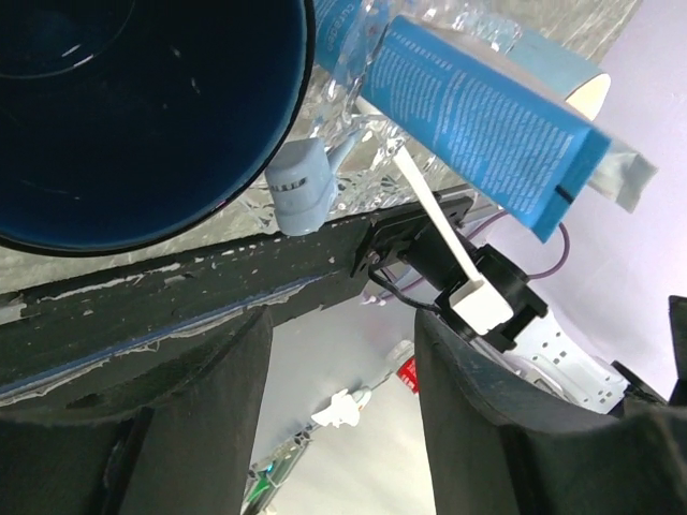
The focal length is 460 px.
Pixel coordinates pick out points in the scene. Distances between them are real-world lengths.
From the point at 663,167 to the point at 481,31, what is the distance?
54.7 centimetres

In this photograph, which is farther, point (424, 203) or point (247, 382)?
point (424, 203)

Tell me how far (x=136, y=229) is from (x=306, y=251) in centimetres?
25.9

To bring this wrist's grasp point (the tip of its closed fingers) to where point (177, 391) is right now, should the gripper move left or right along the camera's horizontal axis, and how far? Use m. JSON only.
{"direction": "left", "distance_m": 0.028}

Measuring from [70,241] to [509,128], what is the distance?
0.116m

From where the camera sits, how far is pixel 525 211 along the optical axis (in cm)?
14.5

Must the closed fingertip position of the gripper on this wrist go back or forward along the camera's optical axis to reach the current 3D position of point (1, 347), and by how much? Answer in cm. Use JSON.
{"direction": "forward", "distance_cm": 8.5}

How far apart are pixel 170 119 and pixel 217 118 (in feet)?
0.055

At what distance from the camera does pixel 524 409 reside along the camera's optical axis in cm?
6.8

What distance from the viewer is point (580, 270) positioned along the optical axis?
2.237 ft

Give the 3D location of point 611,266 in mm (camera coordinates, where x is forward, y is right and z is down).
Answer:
(650, 387, 13)

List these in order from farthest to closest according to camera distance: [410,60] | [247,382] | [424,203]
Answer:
[424,203] → [410,60] → [247,382]

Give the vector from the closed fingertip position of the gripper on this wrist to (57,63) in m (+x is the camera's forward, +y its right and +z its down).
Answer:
(0.003, -0.092, -0.081)

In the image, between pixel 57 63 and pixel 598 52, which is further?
pixel 598 52

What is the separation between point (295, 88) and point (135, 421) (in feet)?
0.309

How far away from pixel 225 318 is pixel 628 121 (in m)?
0.571

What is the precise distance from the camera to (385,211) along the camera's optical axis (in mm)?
431

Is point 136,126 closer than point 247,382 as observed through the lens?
No

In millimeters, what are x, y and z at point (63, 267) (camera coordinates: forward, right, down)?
(229, -136, 5)

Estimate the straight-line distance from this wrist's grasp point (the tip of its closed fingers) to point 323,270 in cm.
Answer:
27.8

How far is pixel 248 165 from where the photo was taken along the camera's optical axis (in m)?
0.135

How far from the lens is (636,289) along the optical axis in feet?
2.086

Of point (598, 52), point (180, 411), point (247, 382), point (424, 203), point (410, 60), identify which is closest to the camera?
point (180, 411)

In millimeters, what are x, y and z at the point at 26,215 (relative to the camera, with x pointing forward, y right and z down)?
(105, -70, -9)

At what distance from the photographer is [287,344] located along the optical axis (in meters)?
0.486

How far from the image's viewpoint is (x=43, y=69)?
0.495 feet

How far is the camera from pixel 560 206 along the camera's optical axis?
13.4 centimetres
